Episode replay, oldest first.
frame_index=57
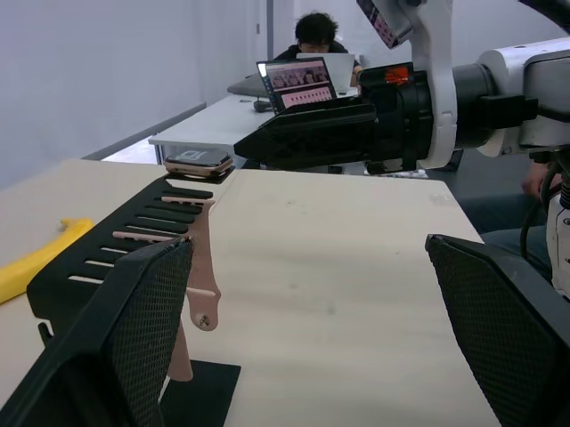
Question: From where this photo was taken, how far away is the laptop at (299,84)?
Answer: approximately 98.8 cm

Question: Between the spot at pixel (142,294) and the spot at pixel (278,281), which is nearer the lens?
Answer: the spot at pixel (142,294)

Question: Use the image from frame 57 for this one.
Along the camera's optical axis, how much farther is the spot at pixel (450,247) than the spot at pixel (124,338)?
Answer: approximately 2.7 cm

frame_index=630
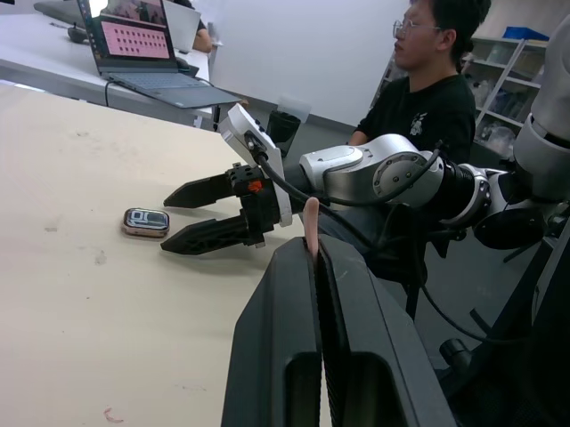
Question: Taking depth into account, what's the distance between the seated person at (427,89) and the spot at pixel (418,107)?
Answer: approximately 5.4 cm

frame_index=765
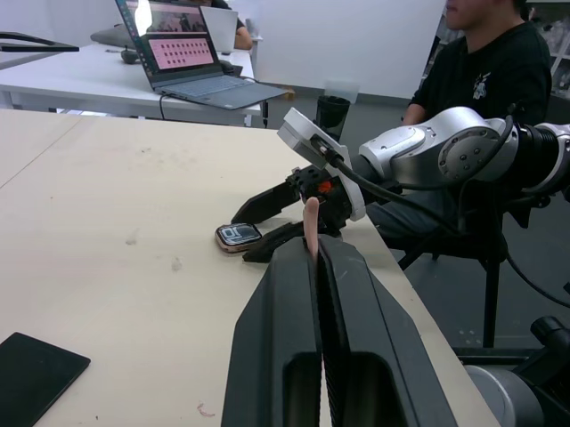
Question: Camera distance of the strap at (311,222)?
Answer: approximately 9.2 cm

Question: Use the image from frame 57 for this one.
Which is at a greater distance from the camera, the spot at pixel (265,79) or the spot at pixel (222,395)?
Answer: the spot at pixel (265,79)

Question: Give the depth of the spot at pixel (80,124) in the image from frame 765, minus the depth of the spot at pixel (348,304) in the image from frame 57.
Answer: 19.7 cm

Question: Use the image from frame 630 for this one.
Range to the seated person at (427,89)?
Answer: approximately 95.1 cm

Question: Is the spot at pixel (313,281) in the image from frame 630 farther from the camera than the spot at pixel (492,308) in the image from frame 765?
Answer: nope

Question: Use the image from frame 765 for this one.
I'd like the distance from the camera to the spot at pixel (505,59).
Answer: approximately 87.7 cm

